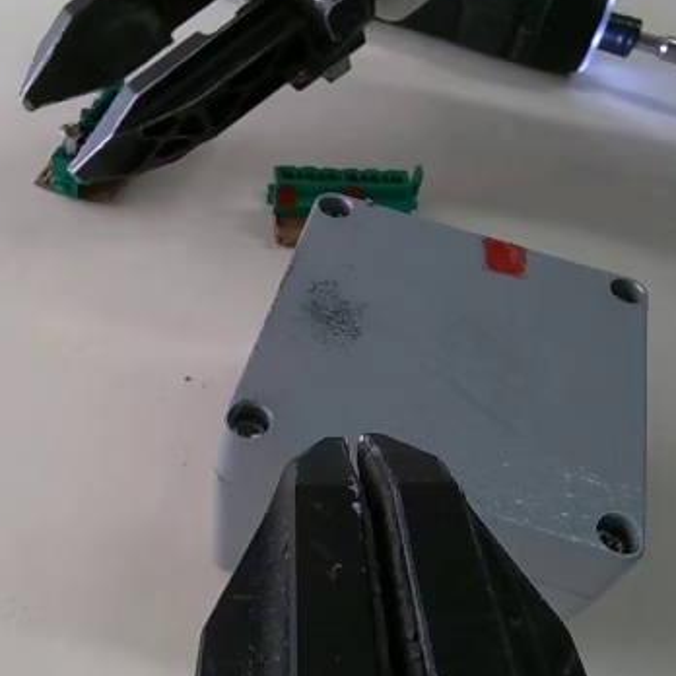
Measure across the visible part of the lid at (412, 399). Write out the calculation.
True size ≈ 7.8 cm
Endpoints: (240, 377), (645, 430)
Size in pixels = √((645 − 240)² + (430 − 377)²) = 408 px
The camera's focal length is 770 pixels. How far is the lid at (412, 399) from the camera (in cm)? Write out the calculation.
Depth = focal length × true size ÷ size in pixels = 770 × 7.8 ÷ 408 = 14.7 cm
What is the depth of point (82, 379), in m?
0.209
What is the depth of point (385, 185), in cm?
23.7
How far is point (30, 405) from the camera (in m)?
0.203
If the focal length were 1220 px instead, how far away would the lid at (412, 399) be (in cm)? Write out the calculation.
Depth = focal length × true size ÷ size in pixels = 1220 × 7.8 ÷ 408 = 23.3 cm
